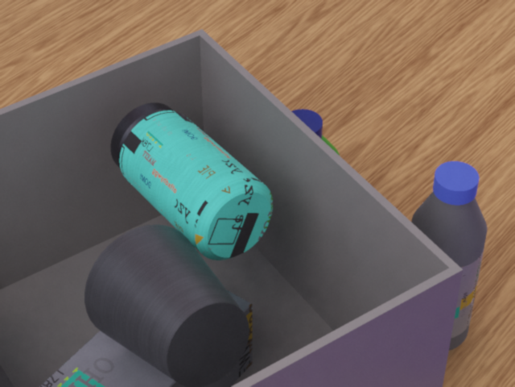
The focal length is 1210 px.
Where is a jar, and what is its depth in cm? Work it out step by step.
Pixel: (191, 181)
Edge pixels: (159, 211), (221, 147)
Apparent size = sqrt((221 - 159)**2 + (211 - 147)**2) = 89 px
Physical size ~ 6.2 cm
Distance from the camera = focal length * physical size / apparent size = 1210 * 6.2 / 89 = 84.3 cm
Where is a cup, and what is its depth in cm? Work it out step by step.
Pixel: (166, 305)
Edge pixels: (100, 255), (244, 350)
Apparent size = sqrt((244 - 100)**2 + (350 - 255)**2) = 173 px
Physical size ~ 11.1 cm
Distance from the camera = focal length * physical size / apparent size = 1210 * 11.1 / 173 = 77.6 cm
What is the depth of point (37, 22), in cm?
121.4
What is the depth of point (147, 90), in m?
0.917
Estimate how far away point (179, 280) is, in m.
0.749
